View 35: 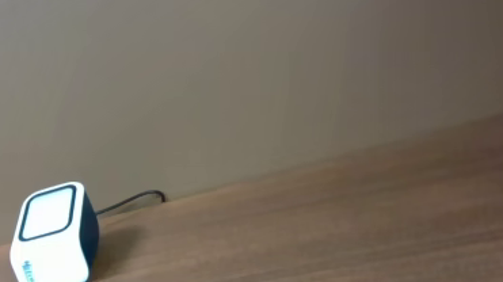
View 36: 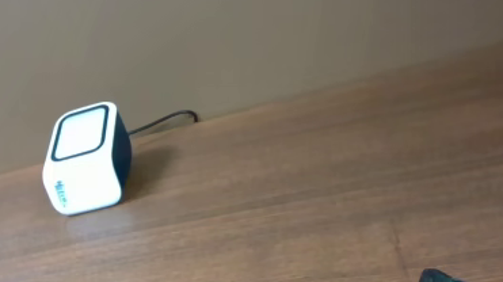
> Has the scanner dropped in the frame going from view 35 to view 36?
no
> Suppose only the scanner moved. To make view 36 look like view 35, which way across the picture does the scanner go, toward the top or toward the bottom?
toward the bottom
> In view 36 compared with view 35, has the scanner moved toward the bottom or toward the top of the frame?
toward the top
